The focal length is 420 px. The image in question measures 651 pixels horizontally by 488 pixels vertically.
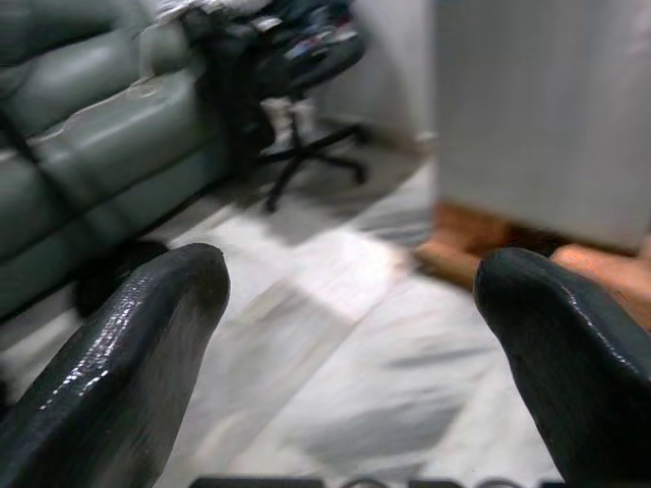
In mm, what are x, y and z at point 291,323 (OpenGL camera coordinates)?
(-88, -201, -1059)

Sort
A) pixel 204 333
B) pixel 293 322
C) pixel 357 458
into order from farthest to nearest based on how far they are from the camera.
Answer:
pixel 293 322, pixel 357 458, pixel 204 333

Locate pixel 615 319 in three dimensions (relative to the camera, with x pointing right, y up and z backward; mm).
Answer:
(46, -12, -65)

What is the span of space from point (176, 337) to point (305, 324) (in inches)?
39.10

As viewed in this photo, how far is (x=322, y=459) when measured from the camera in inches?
31.76

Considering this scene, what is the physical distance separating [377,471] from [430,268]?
1.678ft

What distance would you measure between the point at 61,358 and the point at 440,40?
35.01 inches

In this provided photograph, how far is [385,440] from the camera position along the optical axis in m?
0.810

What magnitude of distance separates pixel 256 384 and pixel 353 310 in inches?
11.49

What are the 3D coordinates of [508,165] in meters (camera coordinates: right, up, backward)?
(0.372, 0.162, -0.843)

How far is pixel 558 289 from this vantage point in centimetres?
7.3

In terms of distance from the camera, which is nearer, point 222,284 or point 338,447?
point 222,284

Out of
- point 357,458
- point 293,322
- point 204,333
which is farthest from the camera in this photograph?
point 293,322

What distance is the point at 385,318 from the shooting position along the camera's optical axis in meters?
1.009

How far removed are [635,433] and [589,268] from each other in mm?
904

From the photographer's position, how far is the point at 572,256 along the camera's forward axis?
844mm

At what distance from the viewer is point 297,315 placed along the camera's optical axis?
1.075 meters

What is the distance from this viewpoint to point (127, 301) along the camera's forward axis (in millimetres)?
67

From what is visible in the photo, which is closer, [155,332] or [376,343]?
[155,332]

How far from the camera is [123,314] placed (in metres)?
0.065

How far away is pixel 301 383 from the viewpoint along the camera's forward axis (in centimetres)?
92.4

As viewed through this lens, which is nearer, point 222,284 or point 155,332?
point 155,332
